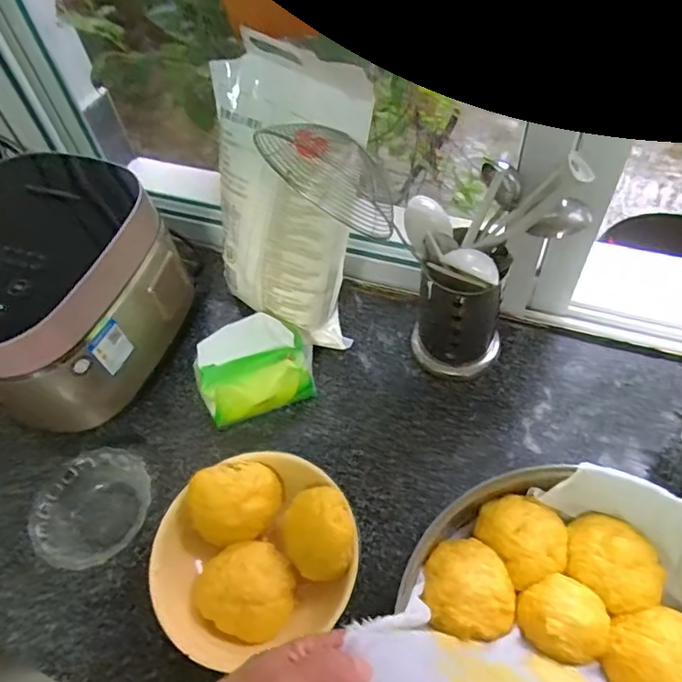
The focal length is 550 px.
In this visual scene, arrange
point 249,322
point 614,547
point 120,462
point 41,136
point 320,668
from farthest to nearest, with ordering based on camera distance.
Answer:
1. point 41,136
2. point 249,322
3. point 120,462
4. point 614,547
5. point 320,668

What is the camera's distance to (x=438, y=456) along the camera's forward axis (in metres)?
0.67

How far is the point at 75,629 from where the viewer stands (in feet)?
1.95

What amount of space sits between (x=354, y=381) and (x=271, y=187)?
0.882 feet

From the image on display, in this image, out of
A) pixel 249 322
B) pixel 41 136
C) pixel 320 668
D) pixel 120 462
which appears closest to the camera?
pixel 320 668

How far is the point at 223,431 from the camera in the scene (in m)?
0.69

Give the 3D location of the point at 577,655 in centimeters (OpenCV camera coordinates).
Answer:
(21.2, 28.2, 48.9)

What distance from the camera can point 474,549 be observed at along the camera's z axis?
0.56 m

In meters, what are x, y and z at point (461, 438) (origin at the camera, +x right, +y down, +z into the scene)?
(0.150, 0.122, 0.681)

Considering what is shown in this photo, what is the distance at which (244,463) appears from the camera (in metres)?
0.60

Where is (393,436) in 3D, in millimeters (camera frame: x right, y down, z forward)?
(66, 120, 688)

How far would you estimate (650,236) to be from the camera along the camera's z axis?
122.4cm

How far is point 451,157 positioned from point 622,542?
104.5 cm

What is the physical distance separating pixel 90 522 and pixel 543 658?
0.53m

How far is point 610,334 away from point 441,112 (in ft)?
2.60

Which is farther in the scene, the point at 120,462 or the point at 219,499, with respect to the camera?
the point at 120,462

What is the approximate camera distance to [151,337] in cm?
68.5

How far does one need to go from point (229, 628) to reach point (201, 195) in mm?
891

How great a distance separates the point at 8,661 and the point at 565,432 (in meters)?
1.11

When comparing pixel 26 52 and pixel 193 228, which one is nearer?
pixel 26 52

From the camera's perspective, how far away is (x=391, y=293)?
2.669ft

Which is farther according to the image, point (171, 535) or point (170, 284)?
point (170, 284)

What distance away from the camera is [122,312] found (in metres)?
0.62
